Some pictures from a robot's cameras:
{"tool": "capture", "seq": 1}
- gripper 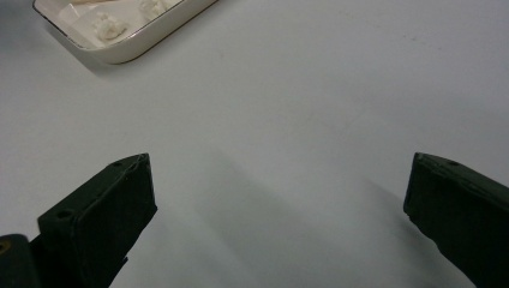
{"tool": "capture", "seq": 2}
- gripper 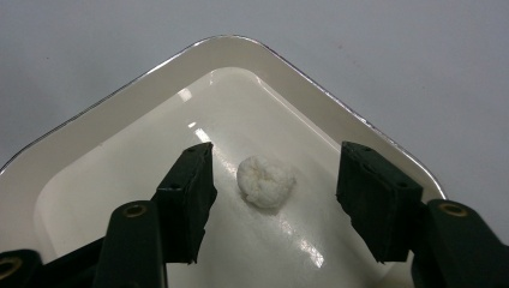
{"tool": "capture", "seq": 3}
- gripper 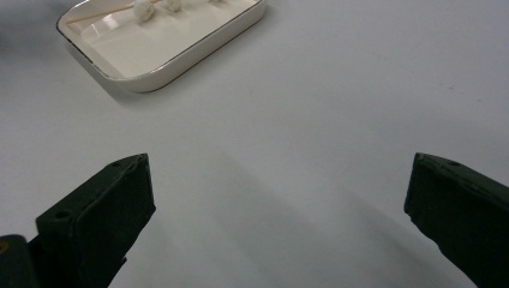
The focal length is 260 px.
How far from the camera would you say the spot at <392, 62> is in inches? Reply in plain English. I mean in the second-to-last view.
6.0 inches from the camera.
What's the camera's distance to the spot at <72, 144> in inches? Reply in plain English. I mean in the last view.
6.5 inches, roughly.
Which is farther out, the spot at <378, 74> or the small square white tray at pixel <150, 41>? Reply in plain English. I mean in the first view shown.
I'd go with the small square white tray at pixel <150, 41>.
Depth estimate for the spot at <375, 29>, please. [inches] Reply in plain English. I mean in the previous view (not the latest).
6.5 inches, roughly.
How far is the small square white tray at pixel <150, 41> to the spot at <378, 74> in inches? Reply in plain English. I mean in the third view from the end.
I get 6.0 inches.
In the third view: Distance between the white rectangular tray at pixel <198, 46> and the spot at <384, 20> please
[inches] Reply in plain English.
roughly 5.5 inches
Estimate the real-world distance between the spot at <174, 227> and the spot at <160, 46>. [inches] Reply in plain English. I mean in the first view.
About 5.4 inches, straight-line.
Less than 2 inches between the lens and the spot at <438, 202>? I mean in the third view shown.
Nope.
